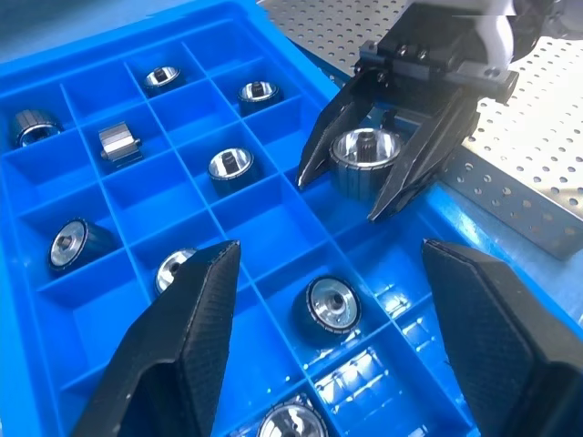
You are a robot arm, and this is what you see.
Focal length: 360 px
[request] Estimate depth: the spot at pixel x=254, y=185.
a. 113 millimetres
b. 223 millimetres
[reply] b
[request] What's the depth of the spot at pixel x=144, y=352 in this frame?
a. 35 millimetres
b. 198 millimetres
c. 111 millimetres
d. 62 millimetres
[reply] d
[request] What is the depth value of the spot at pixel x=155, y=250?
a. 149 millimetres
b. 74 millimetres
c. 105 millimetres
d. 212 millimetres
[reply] d
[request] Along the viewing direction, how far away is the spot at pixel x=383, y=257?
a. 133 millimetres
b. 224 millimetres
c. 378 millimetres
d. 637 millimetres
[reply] b
